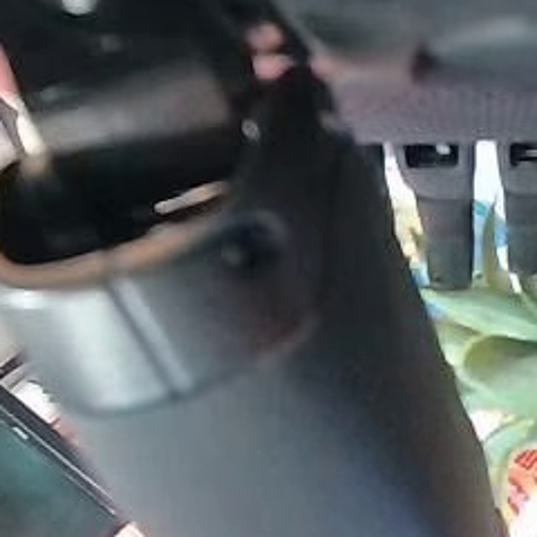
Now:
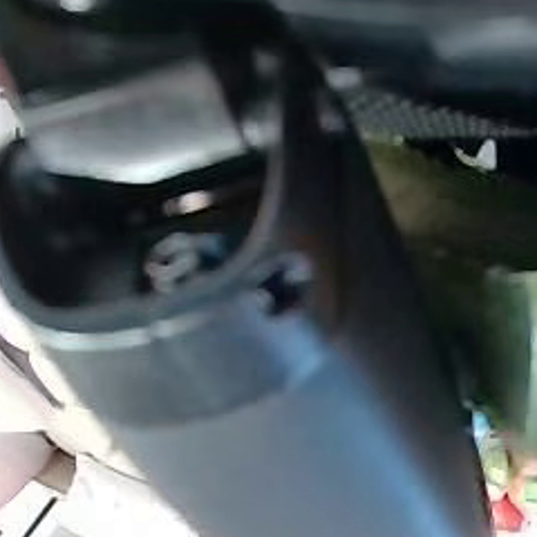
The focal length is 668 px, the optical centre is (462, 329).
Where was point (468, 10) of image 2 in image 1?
on the gripper
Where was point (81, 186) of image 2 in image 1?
on the gripper
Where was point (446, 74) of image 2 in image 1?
on the gripper
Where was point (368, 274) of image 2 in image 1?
on the gripper
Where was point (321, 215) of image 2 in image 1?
on the gripper
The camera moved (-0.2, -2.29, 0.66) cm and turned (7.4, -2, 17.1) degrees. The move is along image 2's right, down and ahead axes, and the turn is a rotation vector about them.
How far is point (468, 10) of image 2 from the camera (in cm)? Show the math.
Match in image 1: it moves with the camera, so can't triangulate
Depth ≈ 5.2 cm
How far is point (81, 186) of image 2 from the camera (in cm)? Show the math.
Match in image 1: it moves with the camera, so can't triangulate
Depth ≈ 5.9 cm
